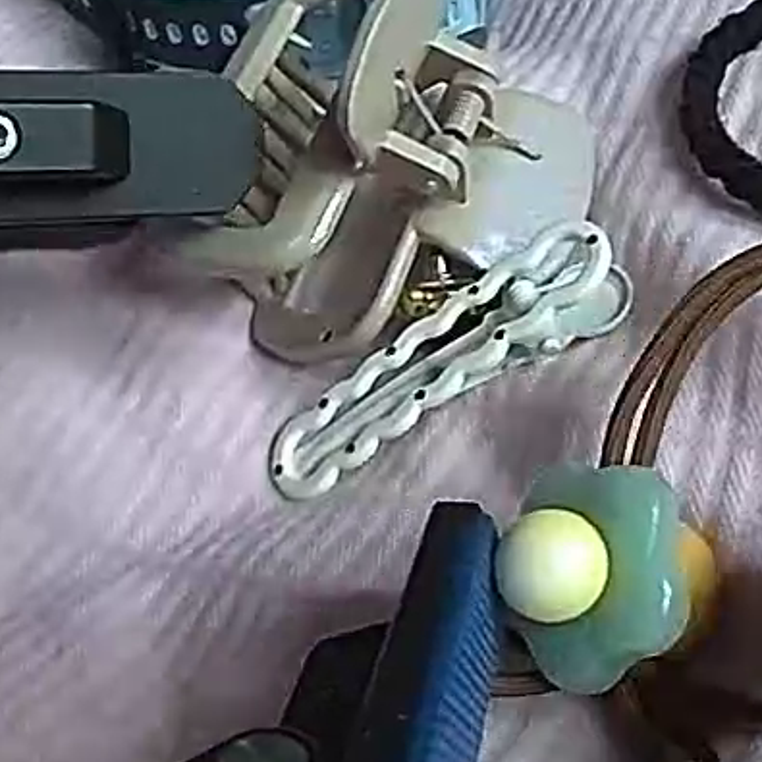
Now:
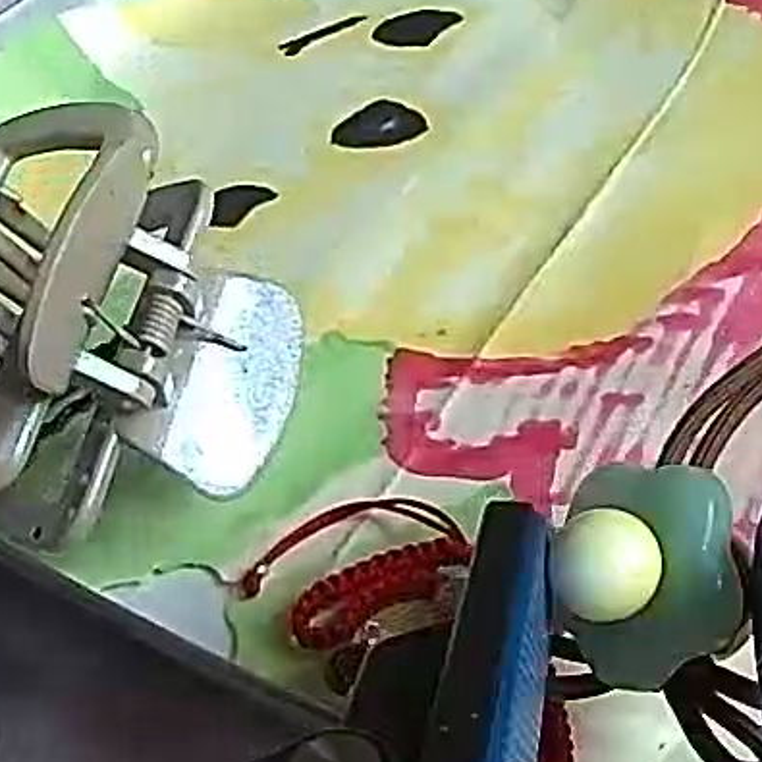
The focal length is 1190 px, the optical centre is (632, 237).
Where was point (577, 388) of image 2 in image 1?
out of view
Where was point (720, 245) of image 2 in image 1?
out of view
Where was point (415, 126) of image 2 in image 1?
out of view
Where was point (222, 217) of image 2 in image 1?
out of view
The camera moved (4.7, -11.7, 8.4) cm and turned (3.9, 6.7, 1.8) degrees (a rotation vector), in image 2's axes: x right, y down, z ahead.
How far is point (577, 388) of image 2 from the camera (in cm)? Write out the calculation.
In image 1: out of view, so can't triangulate
Depth by eye ~ 19.5 cm
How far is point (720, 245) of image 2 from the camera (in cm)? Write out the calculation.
In image 1: out of view, so can't triangulate
Depth by eye ~ 22.2 cm
